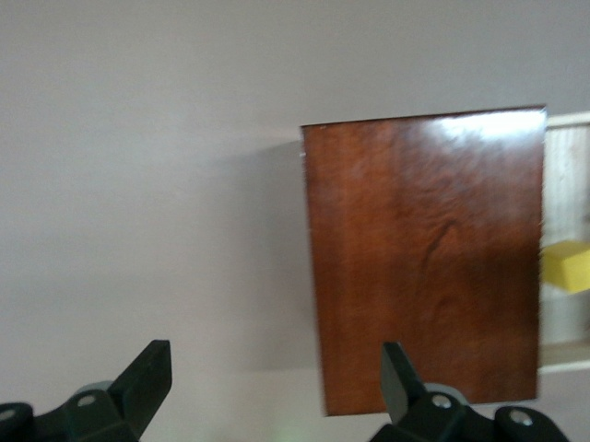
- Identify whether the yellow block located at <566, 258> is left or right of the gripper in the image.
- For the yellow block located at <566, 258>, it's right.
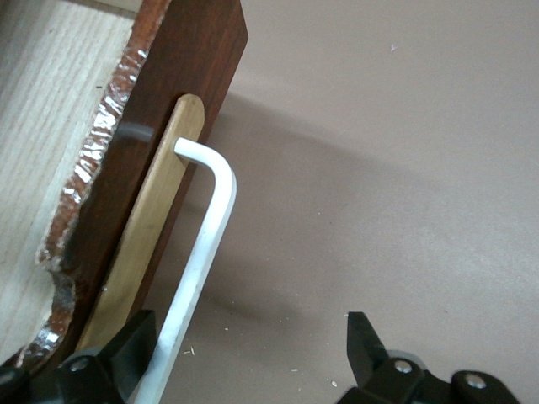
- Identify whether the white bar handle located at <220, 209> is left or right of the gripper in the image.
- For the white bar handle located at <220, 209>, it's left.
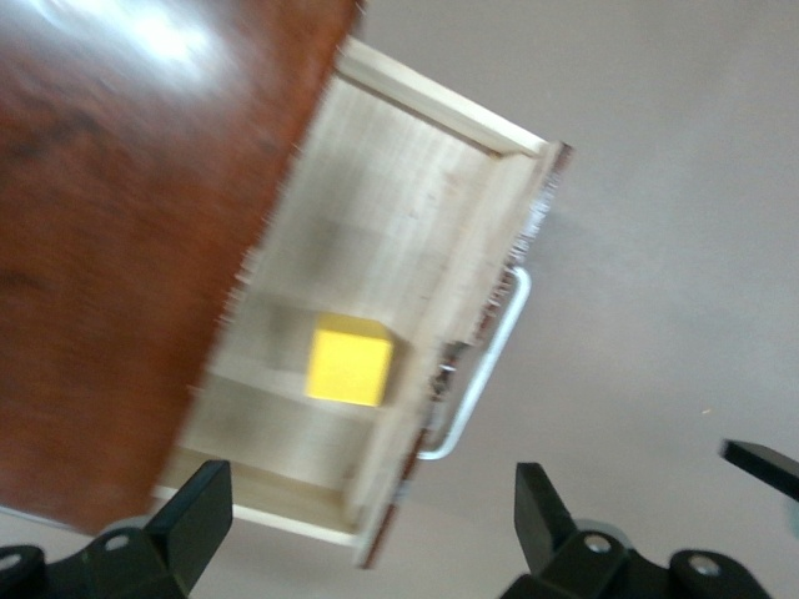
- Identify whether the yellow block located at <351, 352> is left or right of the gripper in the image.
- For the yellow block located at <351, 352>, it's left.
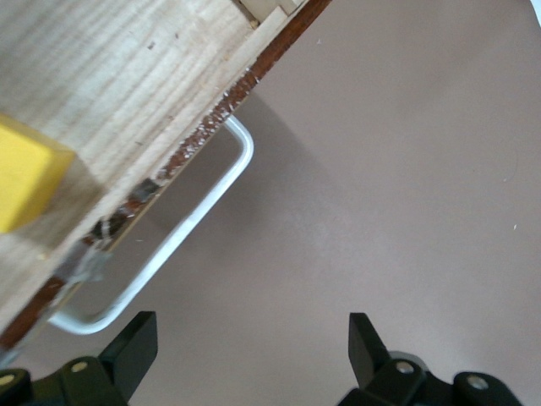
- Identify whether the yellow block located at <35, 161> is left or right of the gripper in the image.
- For the yellow block located at <35, 161>, it's left.
